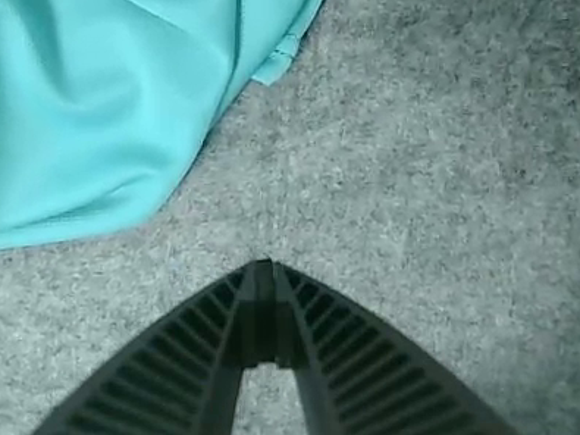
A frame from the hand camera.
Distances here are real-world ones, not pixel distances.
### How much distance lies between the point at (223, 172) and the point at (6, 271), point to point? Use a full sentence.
As the crow flies, the point at (223, 172) to the point at (6, 271) is 89 mm.

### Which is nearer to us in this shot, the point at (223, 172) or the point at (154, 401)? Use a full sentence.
Between the point at (223, 172) and the point at (154, 401), the one that comes first in depth is the point at (154, 401).

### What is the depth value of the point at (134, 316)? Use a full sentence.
In camera coordinates, the point at (134, 316) has a depth of 244 mm.

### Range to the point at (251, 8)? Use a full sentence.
The distance from the camera to the point at (251, 8) is 193 mm.

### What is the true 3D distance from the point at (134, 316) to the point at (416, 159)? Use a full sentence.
distance from the point at (134, 316) to the point at (416, 159) is roughly 115 mm

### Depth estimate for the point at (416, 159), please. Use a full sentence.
The point at (416, 159) lies at roughly 217 mm from the camera.

